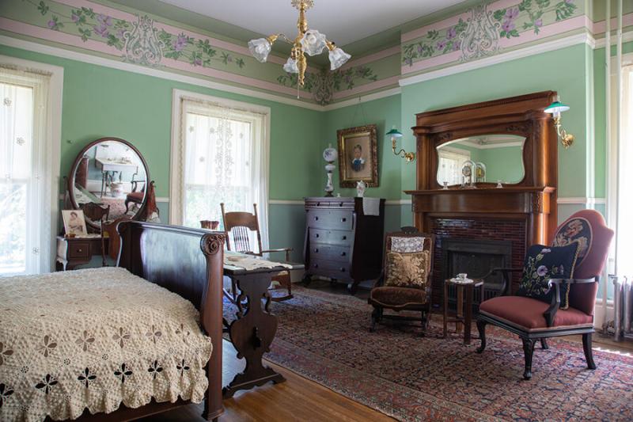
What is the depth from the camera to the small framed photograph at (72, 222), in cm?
462.5
